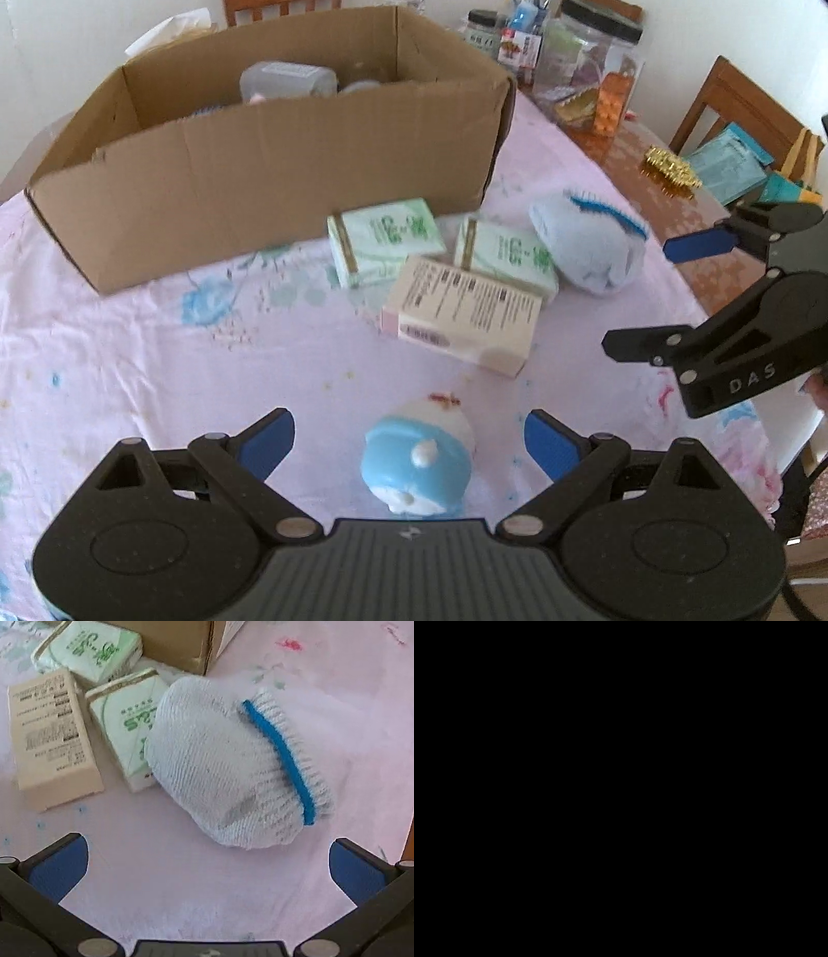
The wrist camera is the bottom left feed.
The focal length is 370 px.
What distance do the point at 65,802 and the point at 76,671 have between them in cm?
8.1

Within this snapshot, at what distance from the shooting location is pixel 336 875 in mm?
124

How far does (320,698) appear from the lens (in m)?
0.232

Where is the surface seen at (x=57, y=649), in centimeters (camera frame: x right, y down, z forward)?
(-9.9, -9.0, 22.1)

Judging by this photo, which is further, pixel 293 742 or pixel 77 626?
pixel 77 626

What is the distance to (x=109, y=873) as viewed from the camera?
17.5 cm

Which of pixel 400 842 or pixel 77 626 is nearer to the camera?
pixel 400 842

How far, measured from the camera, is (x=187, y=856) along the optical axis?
18.1cm

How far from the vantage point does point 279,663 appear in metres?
0.246

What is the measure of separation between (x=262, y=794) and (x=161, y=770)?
4.3cm

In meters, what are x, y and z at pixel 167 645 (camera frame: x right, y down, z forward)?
(-0.025, -0.090, 0.224)

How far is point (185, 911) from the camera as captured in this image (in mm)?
167

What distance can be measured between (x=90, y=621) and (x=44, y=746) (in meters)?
0.106

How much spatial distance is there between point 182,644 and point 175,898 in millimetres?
147

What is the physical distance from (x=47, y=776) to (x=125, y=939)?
8.6 cm

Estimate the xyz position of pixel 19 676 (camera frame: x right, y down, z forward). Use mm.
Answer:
(-136, -78, 238)

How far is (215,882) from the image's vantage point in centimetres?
17.4

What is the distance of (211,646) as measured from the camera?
212 mm

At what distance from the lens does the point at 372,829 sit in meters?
0.188

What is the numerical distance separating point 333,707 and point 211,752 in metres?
0.115

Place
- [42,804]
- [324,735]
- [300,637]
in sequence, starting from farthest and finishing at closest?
1. [300,637]
2. [324,735]
3. [42,804]

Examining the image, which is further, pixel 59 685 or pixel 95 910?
pixel 59 685

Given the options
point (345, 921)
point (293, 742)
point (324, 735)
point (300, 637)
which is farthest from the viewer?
point (300, 637)
